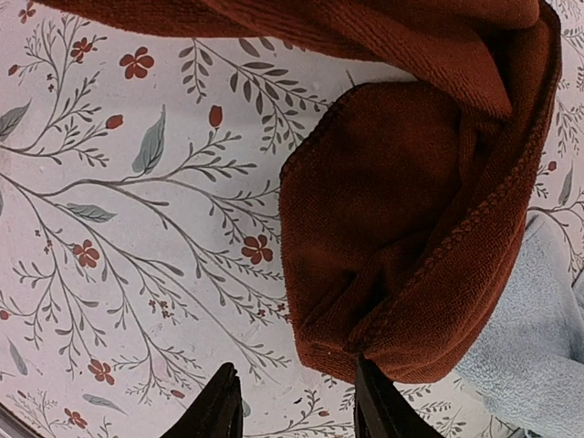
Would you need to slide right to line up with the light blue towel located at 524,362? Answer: Yes
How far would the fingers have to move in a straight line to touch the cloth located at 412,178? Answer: 9 cm
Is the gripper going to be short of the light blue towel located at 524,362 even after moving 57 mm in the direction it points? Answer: No
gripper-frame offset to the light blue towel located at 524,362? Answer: Right: 14 cm, down: 5 cm, forward: 2 cm
